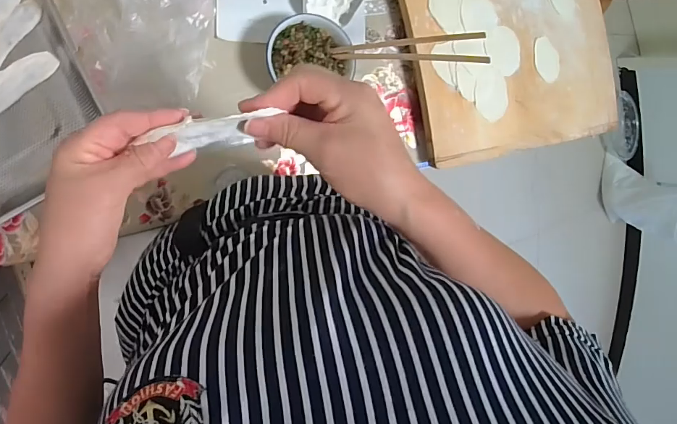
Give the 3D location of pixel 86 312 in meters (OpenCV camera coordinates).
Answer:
(-0.176, 0.073, 0.274)

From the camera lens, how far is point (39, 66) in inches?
15.14

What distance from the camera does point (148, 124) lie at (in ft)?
0.893

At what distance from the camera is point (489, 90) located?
0.666 meters

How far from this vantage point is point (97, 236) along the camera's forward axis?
0.865 ft

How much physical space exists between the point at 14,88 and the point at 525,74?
754 mm

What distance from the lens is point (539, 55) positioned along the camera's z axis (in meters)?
0.696

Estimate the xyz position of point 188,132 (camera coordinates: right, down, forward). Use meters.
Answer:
(-0.101, -0.055, 0.289)

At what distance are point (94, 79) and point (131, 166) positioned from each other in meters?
0.224

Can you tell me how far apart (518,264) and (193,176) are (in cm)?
41.0

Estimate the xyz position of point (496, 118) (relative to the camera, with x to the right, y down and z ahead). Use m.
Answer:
(0.266, -0.146, 0.683)

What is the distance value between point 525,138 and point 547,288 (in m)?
0.426

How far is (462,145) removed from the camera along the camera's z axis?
0.672 metres

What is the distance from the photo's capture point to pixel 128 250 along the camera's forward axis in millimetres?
552

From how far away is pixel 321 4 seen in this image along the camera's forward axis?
1.883ft

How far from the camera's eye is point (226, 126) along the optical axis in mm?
301

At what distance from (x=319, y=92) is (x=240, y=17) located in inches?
13.13
